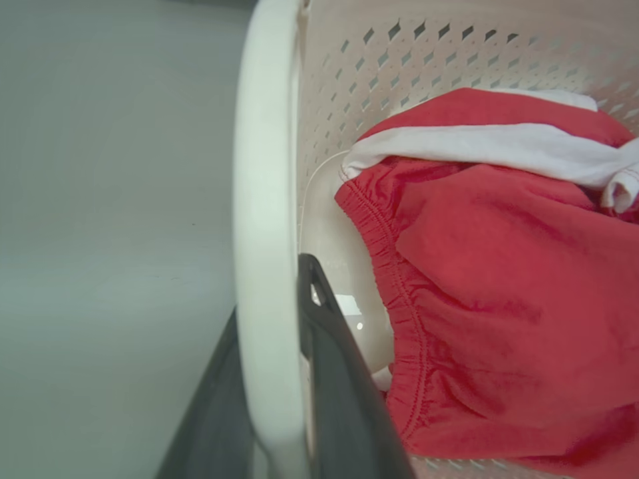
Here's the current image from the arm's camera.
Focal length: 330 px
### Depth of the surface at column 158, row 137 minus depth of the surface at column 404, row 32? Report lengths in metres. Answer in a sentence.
It's 0.202 m deeper.

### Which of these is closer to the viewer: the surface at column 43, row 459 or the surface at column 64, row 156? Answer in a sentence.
The nearer one is the surface at column 43, row 459.

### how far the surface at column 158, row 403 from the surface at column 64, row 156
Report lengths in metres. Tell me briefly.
Straight line: 0.293 m.

